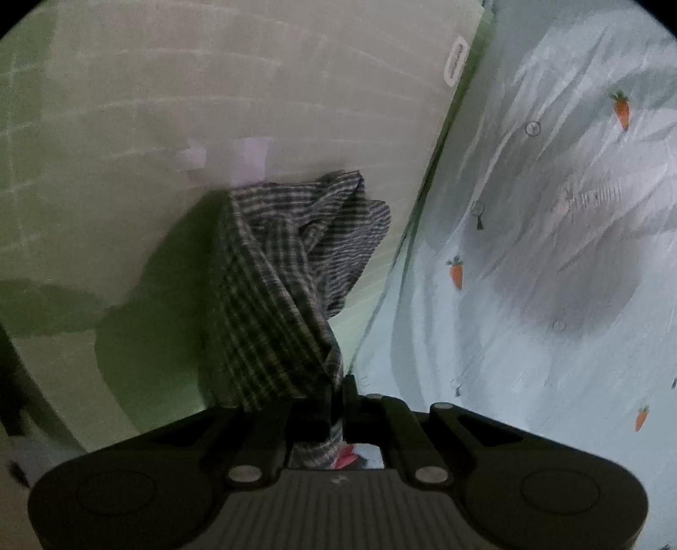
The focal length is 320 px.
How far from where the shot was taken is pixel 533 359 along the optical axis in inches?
21.12

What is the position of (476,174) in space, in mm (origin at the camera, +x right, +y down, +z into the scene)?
(224, -235, 474)

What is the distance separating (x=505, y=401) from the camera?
0.608 meters

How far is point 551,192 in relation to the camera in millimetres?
406

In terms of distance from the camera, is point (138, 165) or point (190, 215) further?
point (190, 215)

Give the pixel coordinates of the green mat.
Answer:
(212, 106)

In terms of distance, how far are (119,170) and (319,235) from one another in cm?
21.0

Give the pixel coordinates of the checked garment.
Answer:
(279, 288)

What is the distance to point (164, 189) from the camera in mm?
196

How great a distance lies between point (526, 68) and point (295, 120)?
0.396 meters

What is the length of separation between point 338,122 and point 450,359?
1.753 ft

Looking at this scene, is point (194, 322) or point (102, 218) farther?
point (194, 322)

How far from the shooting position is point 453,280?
0.591 metres

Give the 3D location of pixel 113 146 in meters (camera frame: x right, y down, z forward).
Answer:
(-0.151, -0.108, 0.145)

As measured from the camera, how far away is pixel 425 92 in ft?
1.248

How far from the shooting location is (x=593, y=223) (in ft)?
1.257

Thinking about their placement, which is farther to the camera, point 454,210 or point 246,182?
point 454,210

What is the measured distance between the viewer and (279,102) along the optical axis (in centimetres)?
23.3

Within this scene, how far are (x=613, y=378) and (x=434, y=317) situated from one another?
0.405m
